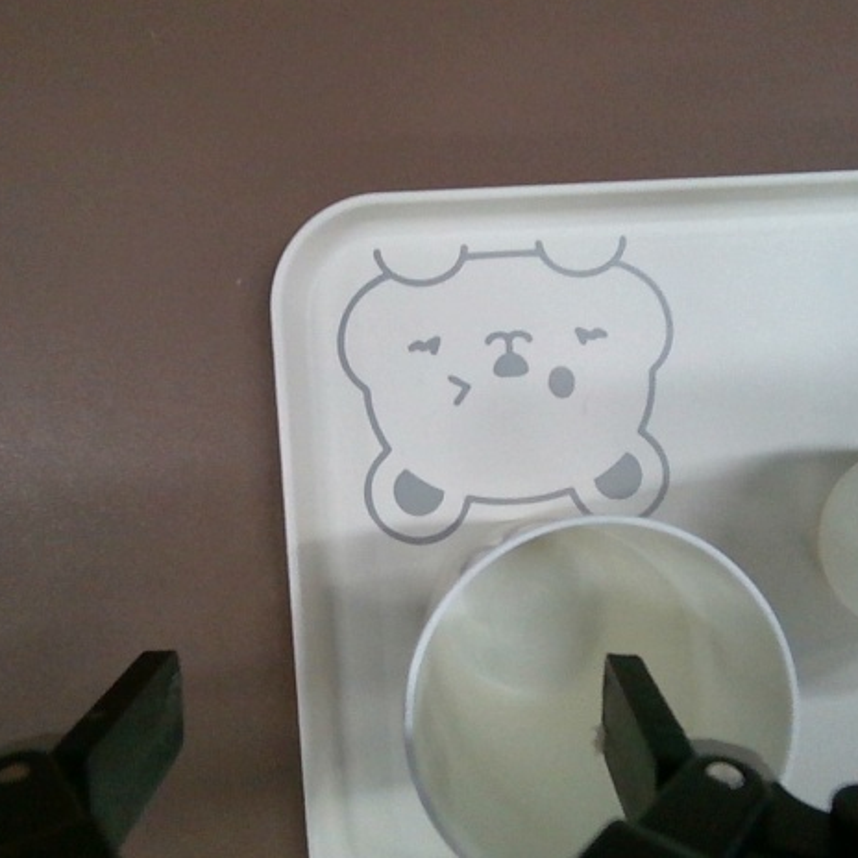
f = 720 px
The horizontal direction the tray at (709,344) must move in the image to reach the cup at (507,668) is left.
Vertical direction in the photo, the cup at (507,668) to the tray at (709,344): up.
